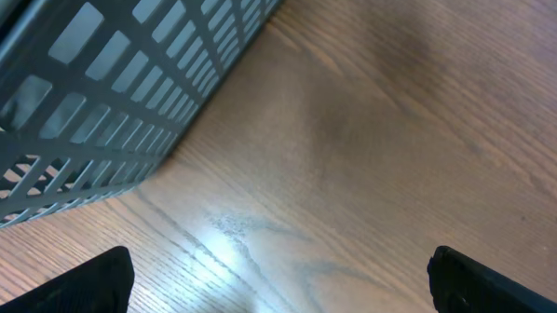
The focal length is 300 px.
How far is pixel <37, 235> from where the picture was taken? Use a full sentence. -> The depth of pixel <37, 235> is 35.1 cm.
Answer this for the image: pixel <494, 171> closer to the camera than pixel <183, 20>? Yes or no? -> No
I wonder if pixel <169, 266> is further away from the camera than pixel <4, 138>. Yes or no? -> Yes
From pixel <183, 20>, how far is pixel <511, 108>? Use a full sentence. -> Taking depth into account, pixel <183, 20> and pixel <511, 108> are 36.9 cm apart.
